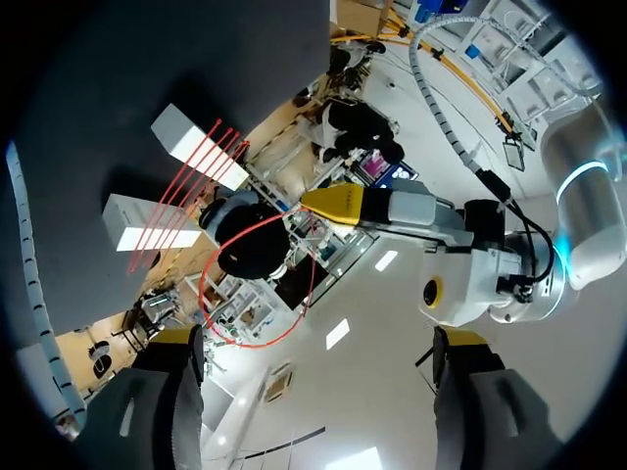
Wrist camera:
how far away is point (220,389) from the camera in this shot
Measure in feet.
14.2

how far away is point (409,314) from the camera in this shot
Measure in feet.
7.9

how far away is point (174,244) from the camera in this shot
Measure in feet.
1.4

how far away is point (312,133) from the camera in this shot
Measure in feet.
6.2

